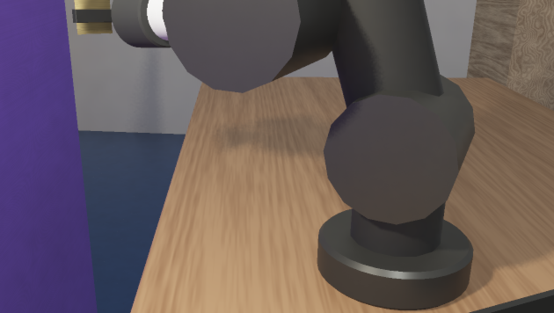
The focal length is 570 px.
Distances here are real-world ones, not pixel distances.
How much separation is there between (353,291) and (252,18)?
0.233 meters

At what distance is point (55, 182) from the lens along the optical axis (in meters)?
1.186

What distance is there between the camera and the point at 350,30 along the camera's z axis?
1.410 feet

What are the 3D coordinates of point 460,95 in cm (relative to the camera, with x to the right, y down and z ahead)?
(15.5, -5.1, 48.6)

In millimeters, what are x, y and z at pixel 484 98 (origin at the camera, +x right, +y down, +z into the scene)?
(415, -115, 1152)

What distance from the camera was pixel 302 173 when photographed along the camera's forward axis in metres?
0.741

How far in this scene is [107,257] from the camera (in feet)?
6.273

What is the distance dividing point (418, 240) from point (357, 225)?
0.052 meters

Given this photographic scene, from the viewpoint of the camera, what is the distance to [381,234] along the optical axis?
0.468 meters

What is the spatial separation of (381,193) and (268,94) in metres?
0.739

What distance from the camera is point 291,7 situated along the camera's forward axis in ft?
1.166

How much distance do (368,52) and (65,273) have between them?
103.0 cm

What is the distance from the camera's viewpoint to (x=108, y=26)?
513mm

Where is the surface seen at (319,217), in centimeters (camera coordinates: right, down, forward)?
(4.6, 6.6, 61.8)

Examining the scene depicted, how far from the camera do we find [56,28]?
119.7cm

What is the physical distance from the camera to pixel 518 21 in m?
1.711
